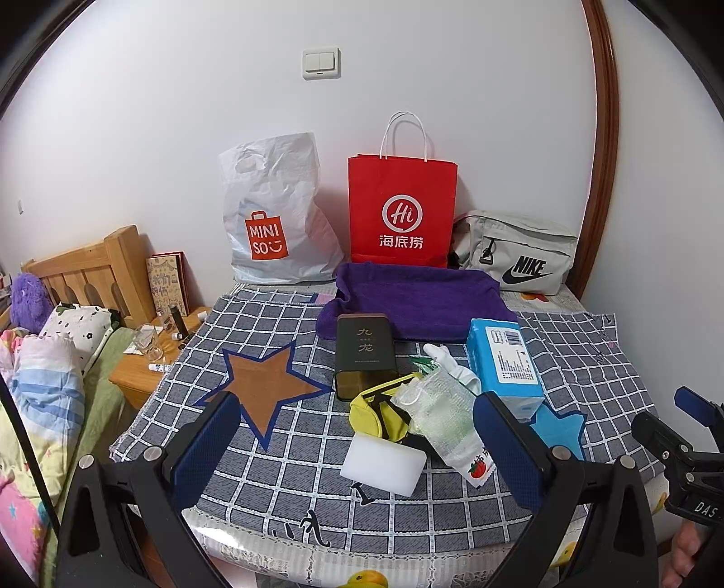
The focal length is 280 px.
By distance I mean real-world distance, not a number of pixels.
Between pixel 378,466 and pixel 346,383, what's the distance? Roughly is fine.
approximately 125 millimeters

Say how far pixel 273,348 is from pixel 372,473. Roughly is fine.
approximately 277 millimeters

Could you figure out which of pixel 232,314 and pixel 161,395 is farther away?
pixel 232,314

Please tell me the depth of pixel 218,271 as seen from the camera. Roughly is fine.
approximately 799 millimeters

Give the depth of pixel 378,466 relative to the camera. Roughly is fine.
approximately 251 millimeters

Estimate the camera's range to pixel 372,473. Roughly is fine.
approximately 249 millimeters

